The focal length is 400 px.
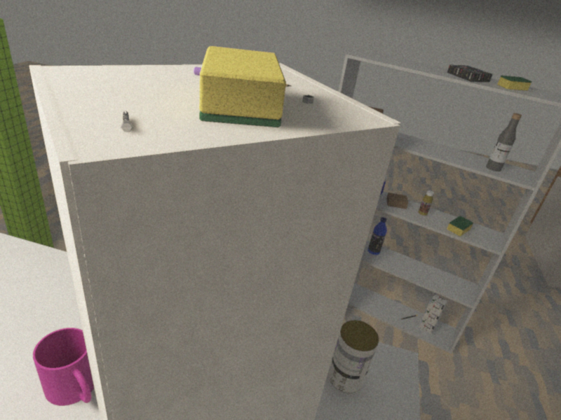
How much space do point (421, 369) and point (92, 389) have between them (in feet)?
5.524

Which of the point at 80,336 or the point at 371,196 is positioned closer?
the point at 371,196

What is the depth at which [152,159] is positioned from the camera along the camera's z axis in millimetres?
236

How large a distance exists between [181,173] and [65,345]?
22.51 inches

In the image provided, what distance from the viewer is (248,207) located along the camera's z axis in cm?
29.4

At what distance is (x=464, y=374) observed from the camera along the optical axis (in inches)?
76.71

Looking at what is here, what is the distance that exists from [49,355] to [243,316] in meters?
0.477

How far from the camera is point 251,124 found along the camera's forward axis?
292mm

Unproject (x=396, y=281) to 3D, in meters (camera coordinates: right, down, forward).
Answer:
(0.713, 0.442, 2.473)

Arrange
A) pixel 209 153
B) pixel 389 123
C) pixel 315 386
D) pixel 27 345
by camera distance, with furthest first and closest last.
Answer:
pixel 27 345 > pixel 315 386 > pixel 389 123 > pixel 209 153

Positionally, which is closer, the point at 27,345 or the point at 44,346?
the point at 44,346

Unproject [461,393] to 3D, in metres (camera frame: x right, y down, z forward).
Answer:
(0.835, 0.848, 1.853)

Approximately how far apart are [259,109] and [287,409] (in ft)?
1.267

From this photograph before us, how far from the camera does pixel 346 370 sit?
0.686 m

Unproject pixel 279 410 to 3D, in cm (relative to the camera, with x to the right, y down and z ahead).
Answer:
(-0.1, 24.6, 49.2)

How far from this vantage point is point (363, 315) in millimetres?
2199

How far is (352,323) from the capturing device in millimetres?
698

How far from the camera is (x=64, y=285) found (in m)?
0.854

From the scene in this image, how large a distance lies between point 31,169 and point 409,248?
2334 millimetres

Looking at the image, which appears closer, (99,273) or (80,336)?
(99,273)

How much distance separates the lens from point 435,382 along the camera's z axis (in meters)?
1.888

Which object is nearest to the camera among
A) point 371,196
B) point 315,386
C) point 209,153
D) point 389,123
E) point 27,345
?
point 209,153

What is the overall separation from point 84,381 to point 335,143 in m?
0.538
